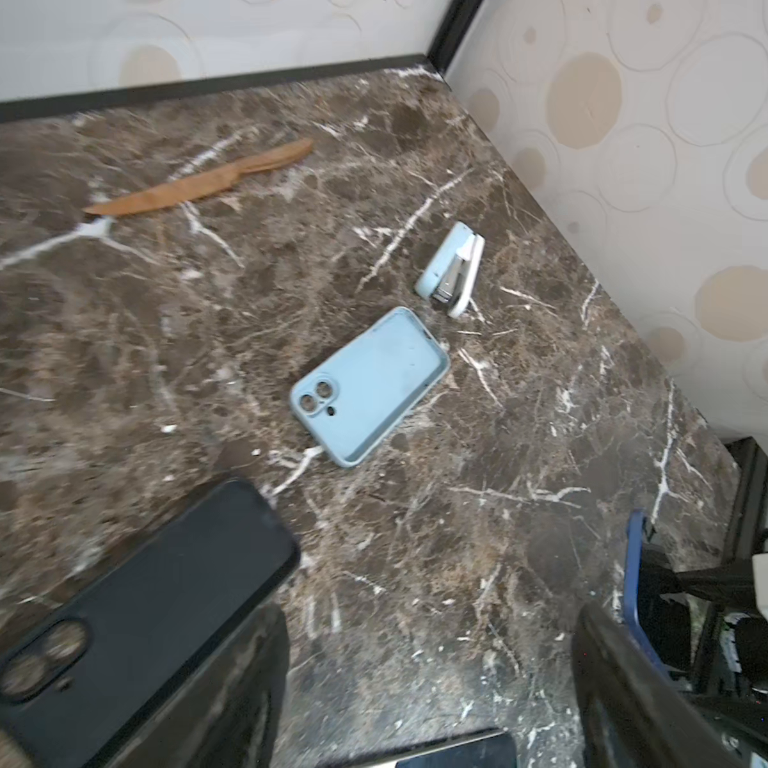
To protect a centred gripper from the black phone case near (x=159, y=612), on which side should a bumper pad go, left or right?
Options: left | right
left
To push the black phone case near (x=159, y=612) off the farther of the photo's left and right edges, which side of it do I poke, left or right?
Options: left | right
left
